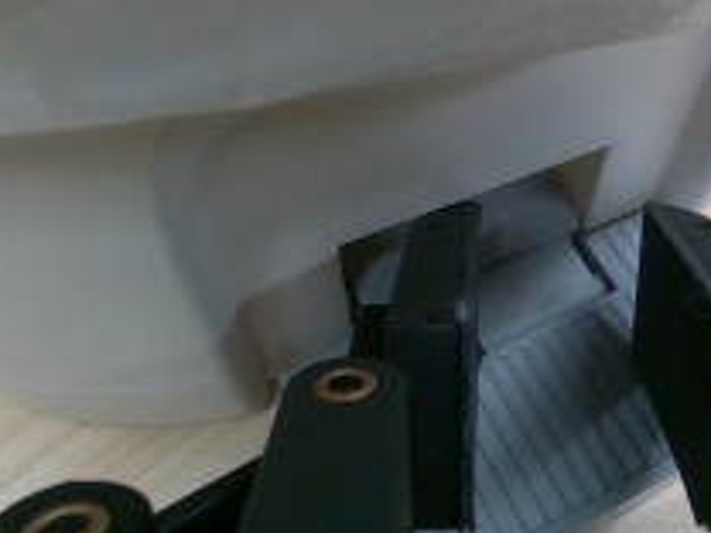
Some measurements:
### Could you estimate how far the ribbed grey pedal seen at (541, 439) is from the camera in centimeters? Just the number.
9.2

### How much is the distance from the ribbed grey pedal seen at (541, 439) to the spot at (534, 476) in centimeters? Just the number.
0.5

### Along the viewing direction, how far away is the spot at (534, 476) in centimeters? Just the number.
9.0

